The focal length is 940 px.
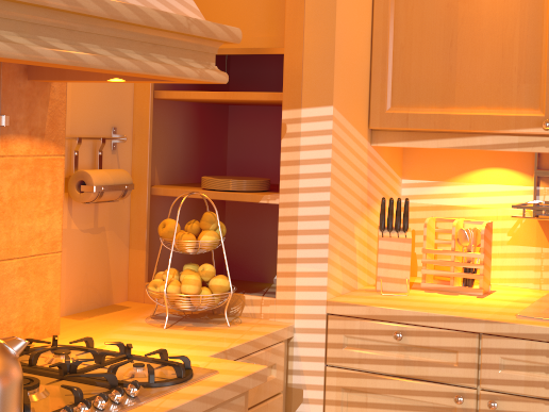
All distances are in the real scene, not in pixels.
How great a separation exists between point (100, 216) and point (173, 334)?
518 millimetres

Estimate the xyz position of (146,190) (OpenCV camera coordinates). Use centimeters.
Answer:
(-41, -5, 301)

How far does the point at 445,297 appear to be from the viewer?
2.84m

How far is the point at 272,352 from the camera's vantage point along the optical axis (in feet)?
8.78

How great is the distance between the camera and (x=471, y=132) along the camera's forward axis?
2.81 metres

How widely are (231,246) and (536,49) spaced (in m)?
1.41

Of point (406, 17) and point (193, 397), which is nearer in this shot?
point (193, 397)

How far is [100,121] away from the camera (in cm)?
287

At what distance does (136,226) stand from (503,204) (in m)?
1.19

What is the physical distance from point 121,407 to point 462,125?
1392 mm

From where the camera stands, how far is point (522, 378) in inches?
97.7

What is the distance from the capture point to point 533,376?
2.47 meters

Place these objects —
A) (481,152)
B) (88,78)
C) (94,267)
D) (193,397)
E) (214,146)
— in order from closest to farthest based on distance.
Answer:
(193,397) < (88,78) < (94,267) < (481,152) < (214,146)

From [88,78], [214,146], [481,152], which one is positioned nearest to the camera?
[88,78]

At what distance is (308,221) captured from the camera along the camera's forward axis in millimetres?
2748

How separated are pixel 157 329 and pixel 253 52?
0.88 m

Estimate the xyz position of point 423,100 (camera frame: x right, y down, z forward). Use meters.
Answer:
(0.46, -0.32, 2.85)

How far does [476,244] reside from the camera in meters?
2.93

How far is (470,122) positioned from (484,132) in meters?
0.05

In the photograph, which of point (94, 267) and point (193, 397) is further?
point (94, 267)

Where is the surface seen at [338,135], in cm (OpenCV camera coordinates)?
(19, -20, 274)

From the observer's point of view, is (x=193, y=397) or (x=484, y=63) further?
(x=484, y=63)

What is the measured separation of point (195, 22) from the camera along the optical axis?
2.02m
